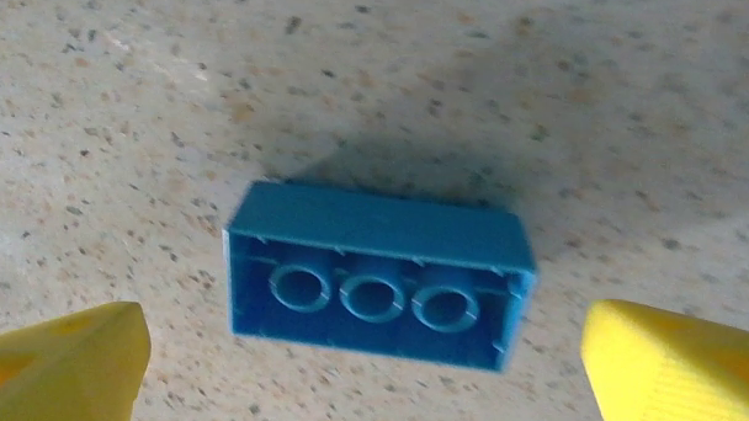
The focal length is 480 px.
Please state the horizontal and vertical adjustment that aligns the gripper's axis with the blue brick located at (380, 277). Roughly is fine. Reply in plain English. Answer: 4 mm right and 2 mm up to line up with the blue brick located at (380, 277).
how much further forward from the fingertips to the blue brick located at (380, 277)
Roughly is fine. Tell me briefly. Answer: Something like 11 mm.
